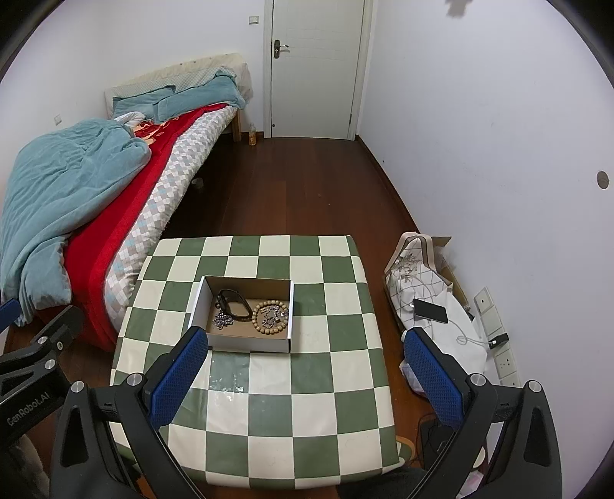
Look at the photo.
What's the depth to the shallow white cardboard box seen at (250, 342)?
I'd estimate 37.7 centimeters.
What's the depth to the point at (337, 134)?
I'd estimate 215.7 centimeters.
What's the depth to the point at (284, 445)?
I'd estimate 30.3 centimeters.
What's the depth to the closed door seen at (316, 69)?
I'd estimate 160.5 centimeters.
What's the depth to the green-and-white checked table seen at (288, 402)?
I'd estimate 35.5 centimeters.
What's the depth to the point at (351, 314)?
I'd estimate 47.6 centimeters.
